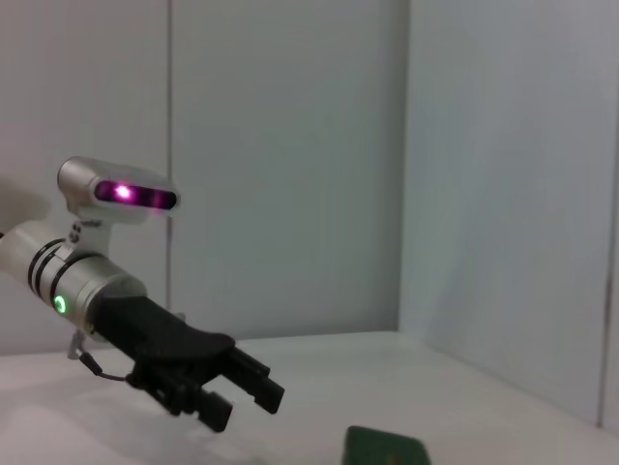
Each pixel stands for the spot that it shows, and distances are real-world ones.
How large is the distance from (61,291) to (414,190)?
59.4 cm

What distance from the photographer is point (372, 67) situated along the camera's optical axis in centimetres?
91.6

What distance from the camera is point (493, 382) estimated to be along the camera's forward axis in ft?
2.477

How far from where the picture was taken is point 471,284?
813 mm

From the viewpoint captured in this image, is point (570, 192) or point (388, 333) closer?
point (570, 192)

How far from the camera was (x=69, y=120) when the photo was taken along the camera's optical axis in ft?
2.446

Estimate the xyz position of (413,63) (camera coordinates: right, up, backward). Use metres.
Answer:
(0.154, 0.270, -0.933)

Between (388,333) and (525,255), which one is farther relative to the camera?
(388,333)

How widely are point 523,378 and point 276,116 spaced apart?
48.8 cm

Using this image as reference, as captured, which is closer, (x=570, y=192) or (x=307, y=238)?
(x=570, y=192)

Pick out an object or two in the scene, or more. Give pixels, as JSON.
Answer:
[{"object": "case", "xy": [385, 449]}]

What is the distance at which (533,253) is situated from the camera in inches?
27.62

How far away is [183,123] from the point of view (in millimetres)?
805

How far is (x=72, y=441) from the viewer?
53.9 centimetres

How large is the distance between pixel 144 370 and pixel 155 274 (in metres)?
0.411

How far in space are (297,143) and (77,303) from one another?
0.481 metres

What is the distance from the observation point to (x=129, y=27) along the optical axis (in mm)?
741

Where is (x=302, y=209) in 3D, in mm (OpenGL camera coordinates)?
(-21, 38, -904)
